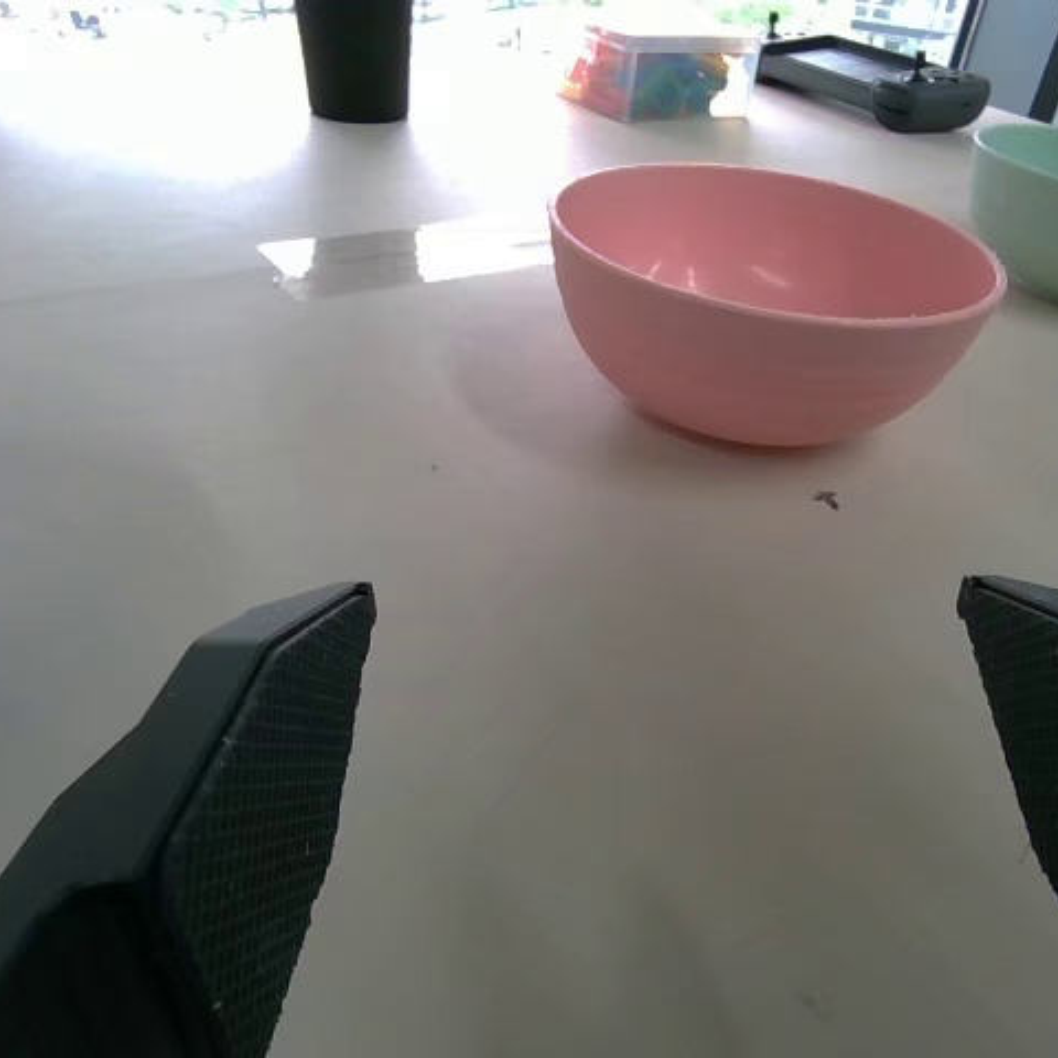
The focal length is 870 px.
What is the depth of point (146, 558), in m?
0.188
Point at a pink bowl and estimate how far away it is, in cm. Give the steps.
Position in the image: (710, 340)
Edges: (555, 269), (967, 346)
Apparent size = √((967 − 555)² + (346 − 269)²) = 419 px
True size ≈ 11.0 cm
Distance = focal length × true size / apparent size = 870 × 11.0 / 419 = 22.8 cm
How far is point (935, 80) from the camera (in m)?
0.629
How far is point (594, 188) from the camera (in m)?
0.266
